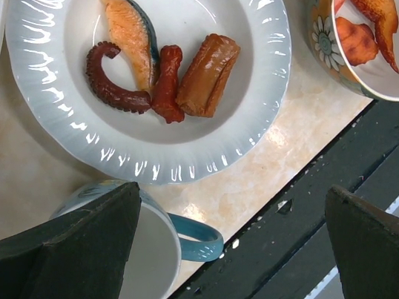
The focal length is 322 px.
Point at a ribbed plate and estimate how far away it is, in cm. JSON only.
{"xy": [36, 55], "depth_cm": 21.5}
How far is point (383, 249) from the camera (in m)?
0.092
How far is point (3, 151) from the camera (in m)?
0.245
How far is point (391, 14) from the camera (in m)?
0.321
